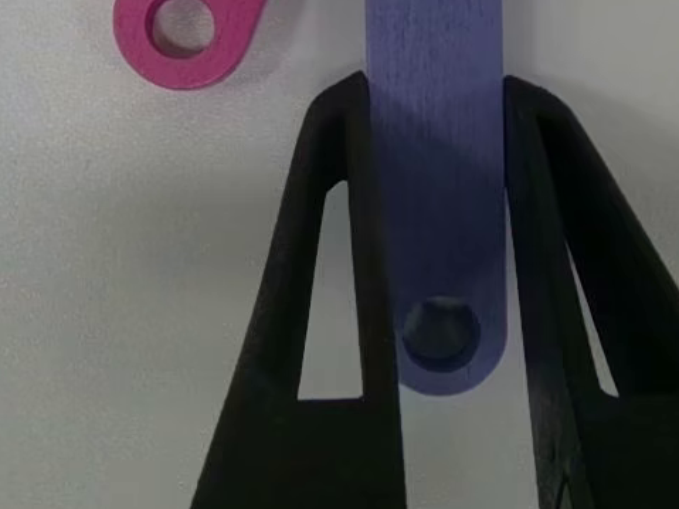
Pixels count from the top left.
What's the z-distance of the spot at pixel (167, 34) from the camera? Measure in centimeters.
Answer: 12.2
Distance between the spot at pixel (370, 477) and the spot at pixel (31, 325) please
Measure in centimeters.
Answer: 7.1
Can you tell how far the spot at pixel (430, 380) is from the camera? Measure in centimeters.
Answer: 11.8
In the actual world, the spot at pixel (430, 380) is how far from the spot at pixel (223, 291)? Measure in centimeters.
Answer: 3.1
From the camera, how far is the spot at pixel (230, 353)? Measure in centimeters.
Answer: 12.9
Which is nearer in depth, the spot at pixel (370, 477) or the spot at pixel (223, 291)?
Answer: spot at pixel (370, 477)
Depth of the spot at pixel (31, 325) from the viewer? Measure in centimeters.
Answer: 12.8
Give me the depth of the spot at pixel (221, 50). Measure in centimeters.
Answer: 11.7
